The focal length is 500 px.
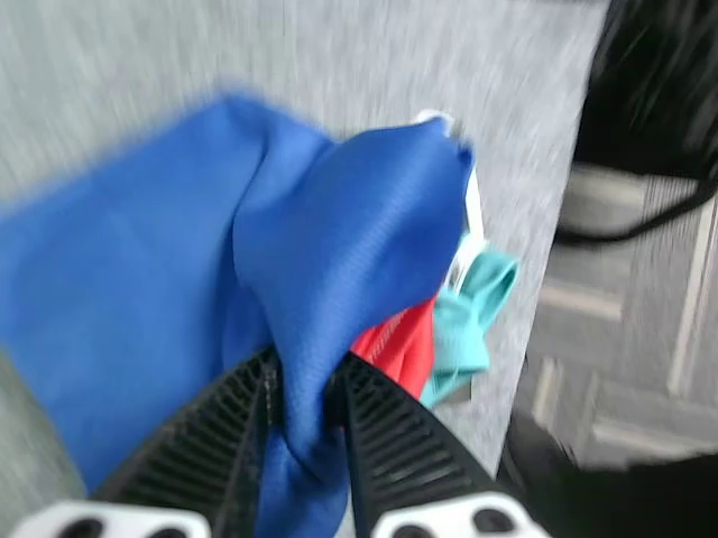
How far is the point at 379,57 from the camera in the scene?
32.7 centimetres

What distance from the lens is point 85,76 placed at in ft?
1.081

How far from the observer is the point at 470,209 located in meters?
0.296

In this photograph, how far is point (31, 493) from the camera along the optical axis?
0.287 meters

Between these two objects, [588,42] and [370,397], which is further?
[588,42]

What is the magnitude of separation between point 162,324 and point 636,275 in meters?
1.187

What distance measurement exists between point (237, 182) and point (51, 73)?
175 mm

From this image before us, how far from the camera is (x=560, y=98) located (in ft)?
1.044

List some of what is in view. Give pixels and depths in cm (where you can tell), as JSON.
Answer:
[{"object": "blue shirt", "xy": [147, 304], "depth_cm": 24.6}, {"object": "teal shirt", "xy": [471, 319]}, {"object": "red shirt", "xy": [403, 346]}, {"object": "grey felt table", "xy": [370, 57], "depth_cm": 32.8}]

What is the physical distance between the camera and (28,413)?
29.4cm

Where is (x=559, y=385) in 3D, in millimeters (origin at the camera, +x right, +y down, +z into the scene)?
(435, 263, 1151)

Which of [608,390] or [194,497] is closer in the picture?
[194,497]

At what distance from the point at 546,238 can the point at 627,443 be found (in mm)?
1037

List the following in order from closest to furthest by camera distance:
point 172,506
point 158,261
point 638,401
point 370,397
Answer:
point 172,506 → point 370,397 → point 158,261 → point 638,401

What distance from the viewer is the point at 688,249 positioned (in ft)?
3.905

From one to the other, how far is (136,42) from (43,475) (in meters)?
0.273

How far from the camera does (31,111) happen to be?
32.6 centimetres

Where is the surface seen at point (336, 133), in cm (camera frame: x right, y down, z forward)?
(-2.0, -8.5, 32.0)
